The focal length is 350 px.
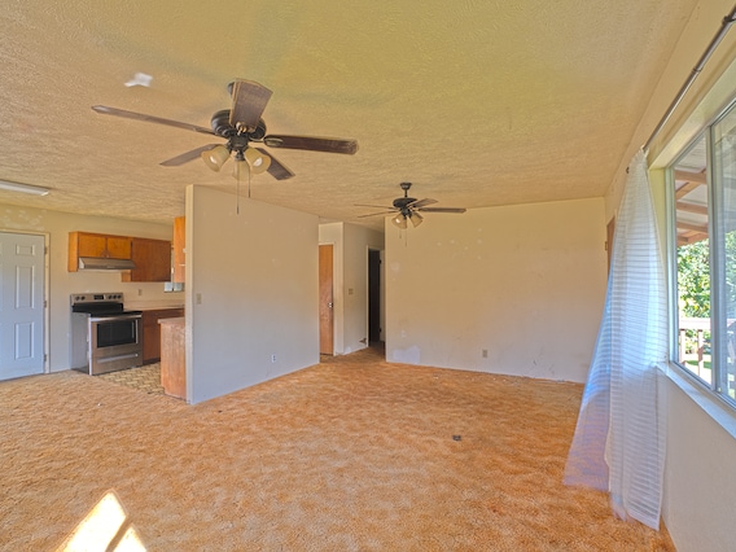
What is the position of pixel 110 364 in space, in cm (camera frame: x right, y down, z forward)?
(-380, 131, 525)

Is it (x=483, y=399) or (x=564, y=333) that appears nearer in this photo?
(x=483, y=399)

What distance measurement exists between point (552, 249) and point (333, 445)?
3689 millimetres

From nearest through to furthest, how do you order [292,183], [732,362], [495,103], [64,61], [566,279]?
1. [732,362]
2. [64,61]
3. [495,103]
4. [292,183]
5. [566,279]

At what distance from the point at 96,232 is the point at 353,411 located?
16.7 ft

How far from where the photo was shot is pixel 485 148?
277 centimetres

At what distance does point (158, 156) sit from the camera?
2.88 metres

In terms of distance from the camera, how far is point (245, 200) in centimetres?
444

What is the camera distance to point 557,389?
425 cm

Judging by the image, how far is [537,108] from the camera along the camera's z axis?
2.11 m

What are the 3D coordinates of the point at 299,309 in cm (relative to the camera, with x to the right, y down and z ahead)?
(-102, 50, 533)

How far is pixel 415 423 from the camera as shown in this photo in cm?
329

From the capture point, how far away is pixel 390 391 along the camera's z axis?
4.18 meters

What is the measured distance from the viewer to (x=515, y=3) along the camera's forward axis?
1302 mm

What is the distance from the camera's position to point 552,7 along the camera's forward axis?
1.33 metres

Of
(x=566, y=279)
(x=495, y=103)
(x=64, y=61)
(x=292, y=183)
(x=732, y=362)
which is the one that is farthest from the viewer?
(x=566, y=279)

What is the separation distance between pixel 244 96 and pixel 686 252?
7.31 feet

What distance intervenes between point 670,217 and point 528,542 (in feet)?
6.21

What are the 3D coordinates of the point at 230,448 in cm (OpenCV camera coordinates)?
(-109, 137, 280)

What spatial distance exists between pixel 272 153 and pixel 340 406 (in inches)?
100

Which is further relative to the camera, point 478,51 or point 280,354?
point 280,354

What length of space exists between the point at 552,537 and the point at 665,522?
61 centimetres

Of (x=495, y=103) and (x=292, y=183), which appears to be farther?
(x=292, y=183)
